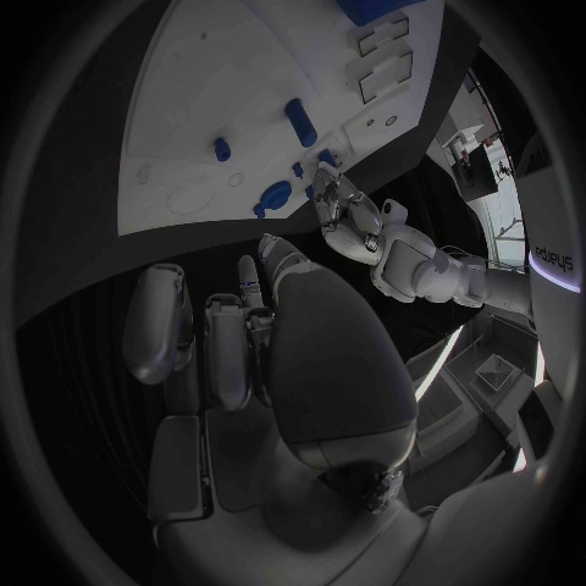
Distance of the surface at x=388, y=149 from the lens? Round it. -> About 30 centimeters.
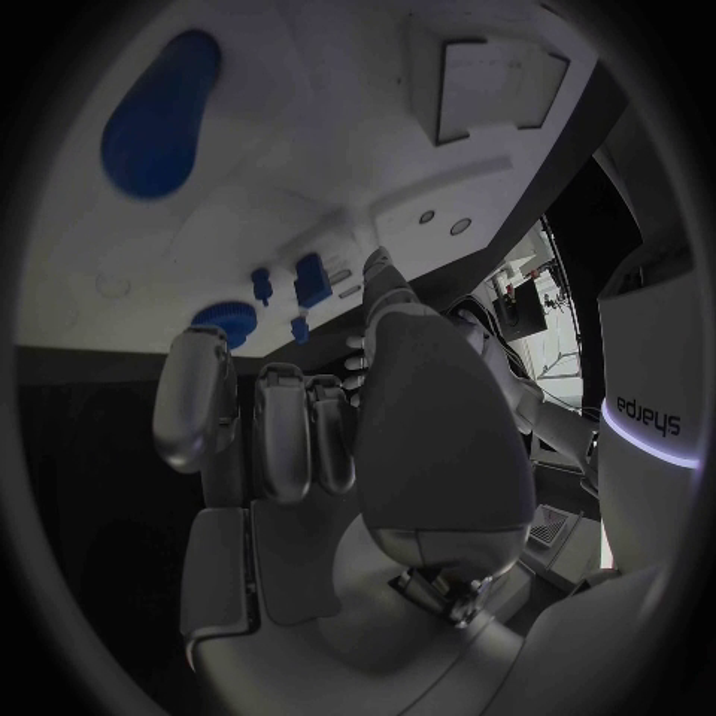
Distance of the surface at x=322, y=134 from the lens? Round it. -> About 6 centimeters.
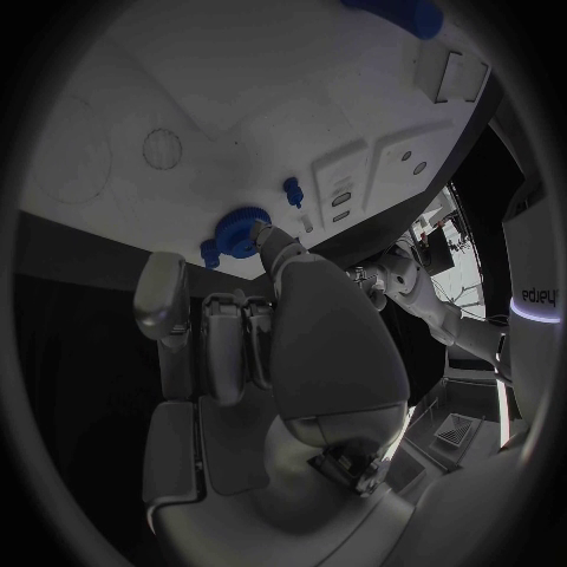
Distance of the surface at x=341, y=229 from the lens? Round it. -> About 26 centimeters.
